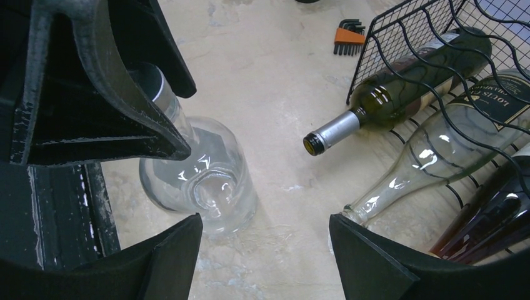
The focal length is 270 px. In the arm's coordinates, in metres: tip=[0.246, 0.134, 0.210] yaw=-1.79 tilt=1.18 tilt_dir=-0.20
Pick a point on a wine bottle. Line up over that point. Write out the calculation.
Wine bottle: at (490, 225)
Spot straight below the gripper: (272, 255)
Offset right in the picture ≈ 0.228 m
Offset up in the picture ≈ 0.020 m
Picture right, in the arm's axes = (cos(yaw), sin(yaw)) = (cos(-1.79), sin(-1.79)) = (-0.217, -0.976)
Picture up, in the arm's axes = (-sin(yaw), cos(yaw)) = (0.976, -0.217)
Move = offset right × picture right + offset up × picture up = 0.228 × (-0.217, -0.976) + 0.020 × (0.976, -0.217) = (-0.030, -0.227) m
New position = tip + move = (0.246, 0.134) + (-0.030, -0.227) = (0.216, -0.093) m
Distance to move = √((-0.030)² + (-0.227)²) = 0.229 m
Lined up already (within 0.02 m)? 0.229 ≥ 0.02, so no
